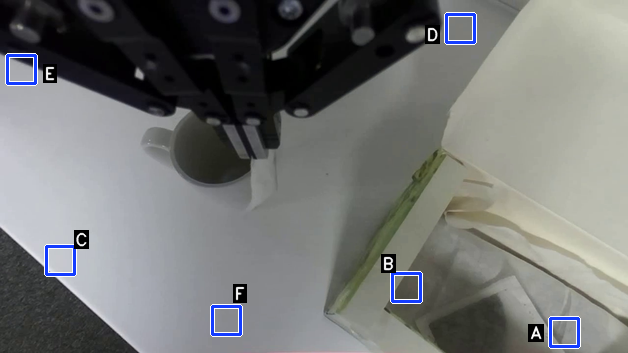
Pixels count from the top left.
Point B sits 264 millimeters from the camera.
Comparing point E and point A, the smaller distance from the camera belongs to point A.
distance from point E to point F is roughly 364 millimeters
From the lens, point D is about 454 millimeters away.
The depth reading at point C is 325 millimeters.
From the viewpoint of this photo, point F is 312 millimeters away.
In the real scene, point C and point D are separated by 508 millimeters, point to point.
